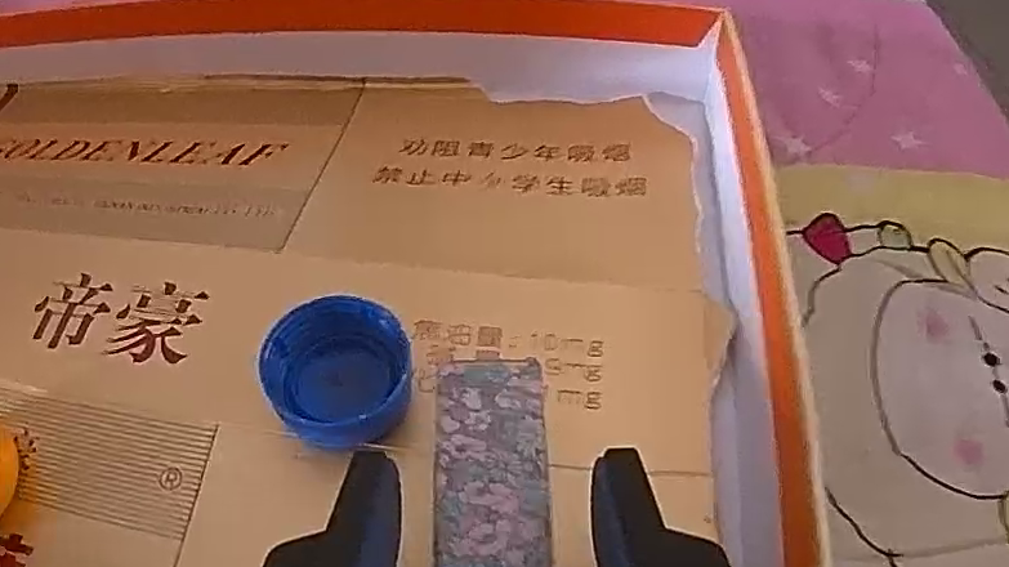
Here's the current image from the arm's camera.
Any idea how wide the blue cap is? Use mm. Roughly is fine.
About 31 mm.
